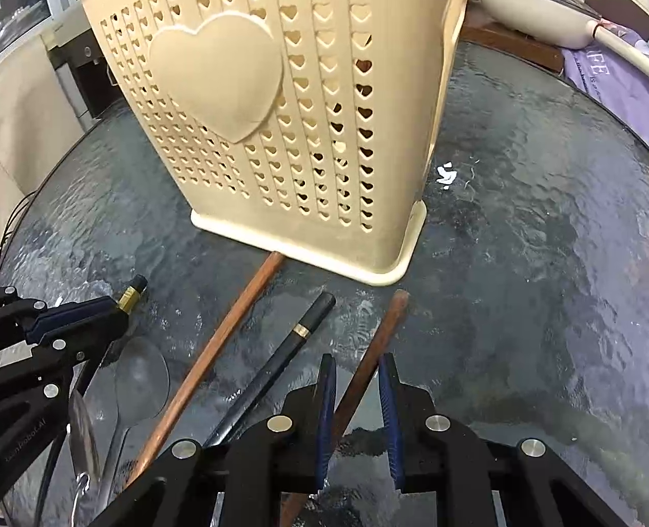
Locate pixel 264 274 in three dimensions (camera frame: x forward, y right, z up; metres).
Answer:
(0.152, -0.029, -0.005)

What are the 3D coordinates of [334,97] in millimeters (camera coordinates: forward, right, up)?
(76, 2, 44)

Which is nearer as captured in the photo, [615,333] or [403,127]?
[403,127]

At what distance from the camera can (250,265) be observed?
16.5cm

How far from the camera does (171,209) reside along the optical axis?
200 millimetres

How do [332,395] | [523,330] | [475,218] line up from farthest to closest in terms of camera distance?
1. [475,218]
2. [523,330]
3. [332,395]

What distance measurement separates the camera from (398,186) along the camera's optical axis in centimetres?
9.8

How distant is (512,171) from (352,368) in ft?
0.58

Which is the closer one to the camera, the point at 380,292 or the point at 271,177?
the point at 271,177

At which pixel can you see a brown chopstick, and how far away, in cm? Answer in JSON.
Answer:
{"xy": [376, 340], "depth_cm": 13.0}

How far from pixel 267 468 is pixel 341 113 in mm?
92

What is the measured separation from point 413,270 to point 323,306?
0.05 metres

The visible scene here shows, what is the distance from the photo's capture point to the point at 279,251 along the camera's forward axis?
160 millimetres

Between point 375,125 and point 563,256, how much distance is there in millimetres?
147

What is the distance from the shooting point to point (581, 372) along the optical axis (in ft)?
0.36

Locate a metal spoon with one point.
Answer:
(83,437)

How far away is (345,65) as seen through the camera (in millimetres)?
66

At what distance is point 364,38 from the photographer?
5.8 centimetres

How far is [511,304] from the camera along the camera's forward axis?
0.448ft
